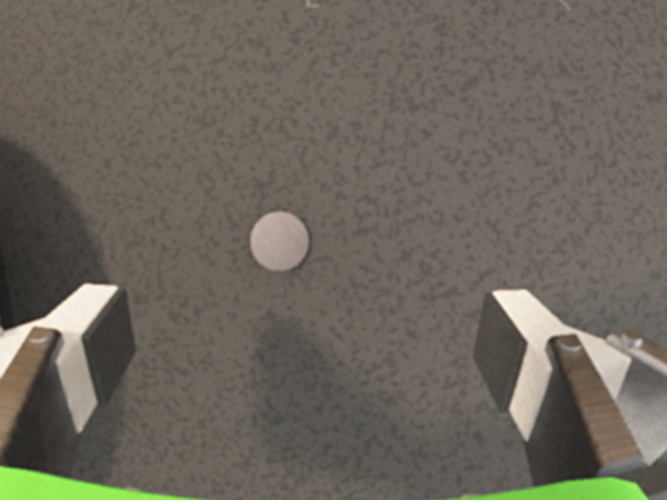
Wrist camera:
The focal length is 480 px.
Operator: Distance from camera to the coin at (279, 240): does it exceed 80 mm?
A: Yes
B: No
Robot: A
Operator: How far off is the point at (142, 7) from whoever took this picture?
A: 105 mm
B: 160 mm
Robot: B
Operator: Is the gap between the camera and the point at (633, 8) smaller than 60 mm?
A: Yes
B: No
Robot: B
Operator: how far away is the point at (191, 418) from the camera in this shot
A: 156 mm
B: 383 mm
C: 599 mm
D: 244 mm
Robot: A
Operator: Tell me the distance between the camera and the point at (625, 185).
A: 141 mm
B: 243 mm
Robot: A
